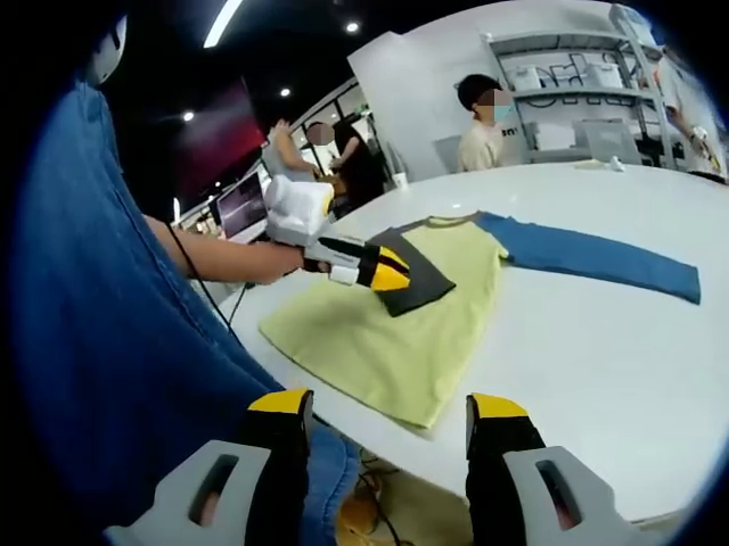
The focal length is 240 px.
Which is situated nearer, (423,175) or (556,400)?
(556,400)

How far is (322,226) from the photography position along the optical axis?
0.941 ft

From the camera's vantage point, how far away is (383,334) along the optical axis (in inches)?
10.66

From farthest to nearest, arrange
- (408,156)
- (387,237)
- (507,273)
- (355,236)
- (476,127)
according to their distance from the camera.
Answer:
(408,156) > (476,127) > (355,236) > (387,237) > (507,273)

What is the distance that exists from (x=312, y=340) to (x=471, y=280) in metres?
0.224

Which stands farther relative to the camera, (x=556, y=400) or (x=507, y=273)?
(x=507, y=273)

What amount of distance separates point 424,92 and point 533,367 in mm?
3046

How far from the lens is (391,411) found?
0.587 ft

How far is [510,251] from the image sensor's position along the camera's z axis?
31.2cm

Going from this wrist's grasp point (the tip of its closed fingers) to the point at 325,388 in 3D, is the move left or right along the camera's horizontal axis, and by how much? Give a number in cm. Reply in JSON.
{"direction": "left", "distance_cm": 6.6}

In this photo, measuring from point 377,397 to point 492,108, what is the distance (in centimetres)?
132.7

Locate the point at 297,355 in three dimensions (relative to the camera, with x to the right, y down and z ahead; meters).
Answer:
(-0.103, 0.093, 0.292)

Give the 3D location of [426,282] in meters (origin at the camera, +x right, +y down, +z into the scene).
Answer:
(0.068, -0.002, 0.331)

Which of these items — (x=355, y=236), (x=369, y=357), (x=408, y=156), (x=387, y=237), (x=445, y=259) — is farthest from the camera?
(x=408, y=156)

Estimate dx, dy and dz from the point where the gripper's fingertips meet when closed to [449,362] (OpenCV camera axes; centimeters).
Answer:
(5.3, 1.5, 7.4)

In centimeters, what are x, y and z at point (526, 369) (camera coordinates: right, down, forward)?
(12.3, 7.0, 16.2)

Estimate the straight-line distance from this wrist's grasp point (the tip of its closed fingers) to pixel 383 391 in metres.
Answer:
0.083

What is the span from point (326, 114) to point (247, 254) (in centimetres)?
458.4

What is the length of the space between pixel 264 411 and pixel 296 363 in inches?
8.67

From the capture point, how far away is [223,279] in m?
0.276

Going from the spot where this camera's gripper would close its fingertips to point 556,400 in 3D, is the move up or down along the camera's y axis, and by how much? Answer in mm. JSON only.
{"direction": "down", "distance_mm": 31}

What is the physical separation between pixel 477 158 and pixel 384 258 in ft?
3.481

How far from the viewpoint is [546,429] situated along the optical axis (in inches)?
4.42

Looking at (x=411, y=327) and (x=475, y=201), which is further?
(x=475, y=201)

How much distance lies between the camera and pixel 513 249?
314mm

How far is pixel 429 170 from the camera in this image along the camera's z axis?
2.654 meters

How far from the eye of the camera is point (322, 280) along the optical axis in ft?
1.580
